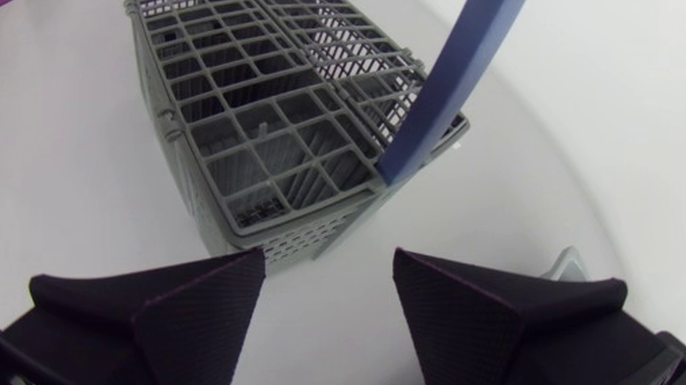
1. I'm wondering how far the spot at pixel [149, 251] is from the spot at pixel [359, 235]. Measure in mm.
161
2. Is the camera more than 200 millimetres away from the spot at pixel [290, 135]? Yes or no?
No.
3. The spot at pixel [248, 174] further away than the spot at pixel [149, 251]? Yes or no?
No.
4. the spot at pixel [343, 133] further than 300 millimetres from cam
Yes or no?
No.
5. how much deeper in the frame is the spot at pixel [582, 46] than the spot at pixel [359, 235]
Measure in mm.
114
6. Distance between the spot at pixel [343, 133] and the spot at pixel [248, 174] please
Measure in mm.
43
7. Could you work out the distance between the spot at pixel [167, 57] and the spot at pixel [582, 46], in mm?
580
